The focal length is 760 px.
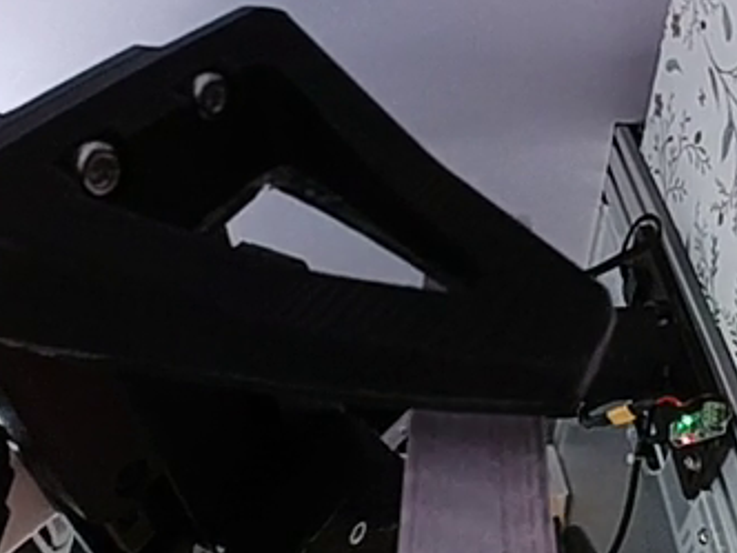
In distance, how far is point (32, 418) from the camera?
0.108 meters

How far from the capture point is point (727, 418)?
377mm

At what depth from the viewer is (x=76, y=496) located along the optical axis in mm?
119

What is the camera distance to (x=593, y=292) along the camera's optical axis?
83 mm

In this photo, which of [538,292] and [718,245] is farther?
[718,245]

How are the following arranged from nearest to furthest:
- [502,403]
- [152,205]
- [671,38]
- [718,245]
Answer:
[502,403] → [152,205] → [718,245] → [671,38]

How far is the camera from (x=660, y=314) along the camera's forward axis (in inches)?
18.06

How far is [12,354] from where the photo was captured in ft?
0.338

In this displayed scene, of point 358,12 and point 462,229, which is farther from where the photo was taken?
point 358,12

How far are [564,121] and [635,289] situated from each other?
174 mm

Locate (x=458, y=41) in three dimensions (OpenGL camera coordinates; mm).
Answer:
(69, 183, -567)

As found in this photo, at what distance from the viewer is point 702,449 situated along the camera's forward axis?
39.5 cm

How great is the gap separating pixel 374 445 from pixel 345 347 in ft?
0.310

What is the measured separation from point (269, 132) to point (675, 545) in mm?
447

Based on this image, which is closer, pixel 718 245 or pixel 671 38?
pixel 718 245

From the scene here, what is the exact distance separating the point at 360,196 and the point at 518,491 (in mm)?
45

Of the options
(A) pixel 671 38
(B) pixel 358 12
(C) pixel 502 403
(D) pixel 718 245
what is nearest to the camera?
(C) pixel 502 403

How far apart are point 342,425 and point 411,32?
0.451 metres

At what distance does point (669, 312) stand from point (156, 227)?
1.413ft

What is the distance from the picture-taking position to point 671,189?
47.9 centimetres

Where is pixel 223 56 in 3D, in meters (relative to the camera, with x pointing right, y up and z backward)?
(-0.022, 0.032, -0.107)

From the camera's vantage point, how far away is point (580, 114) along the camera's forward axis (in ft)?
1.986

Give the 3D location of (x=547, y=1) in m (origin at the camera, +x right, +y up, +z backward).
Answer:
(0.135, 0.209, -0.540)
